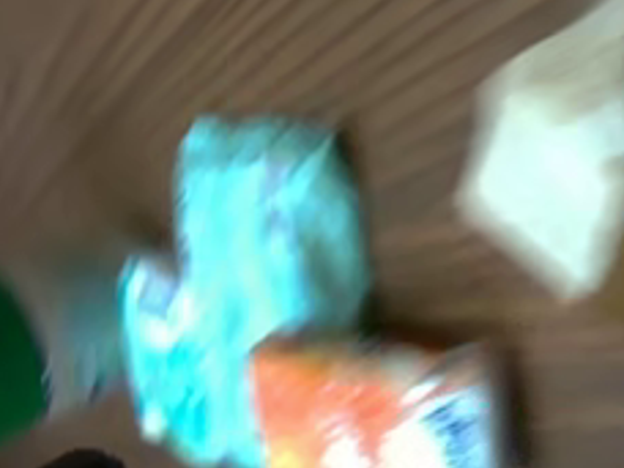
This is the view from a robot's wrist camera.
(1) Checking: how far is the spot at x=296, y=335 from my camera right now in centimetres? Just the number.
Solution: 29.5
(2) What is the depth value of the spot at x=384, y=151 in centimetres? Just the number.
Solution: 27.8
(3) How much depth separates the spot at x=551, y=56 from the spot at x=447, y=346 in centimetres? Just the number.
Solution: 6.3
